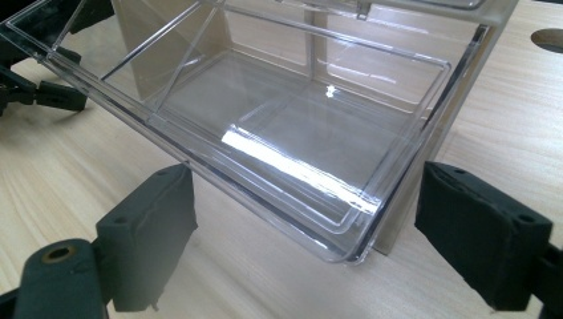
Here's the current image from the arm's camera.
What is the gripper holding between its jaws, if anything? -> Nothing
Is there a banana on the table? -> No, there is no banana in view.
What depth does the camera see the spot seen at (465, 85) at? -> 4.3 inches
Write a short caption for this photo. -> A robot gripper's dark jaws reach toward a clear plastic container on a light wooden table.
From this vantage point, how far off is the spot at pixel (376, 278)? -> 6.7 inches
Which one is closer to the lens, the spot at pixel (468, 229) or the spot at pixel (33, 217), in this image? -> the spot at pixel (468, 229)
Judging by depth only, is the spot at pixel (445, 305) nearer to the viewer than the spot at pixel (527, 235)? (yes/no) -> no
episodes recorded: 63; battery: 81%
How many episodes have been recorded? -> 63 episodes have been recorded.
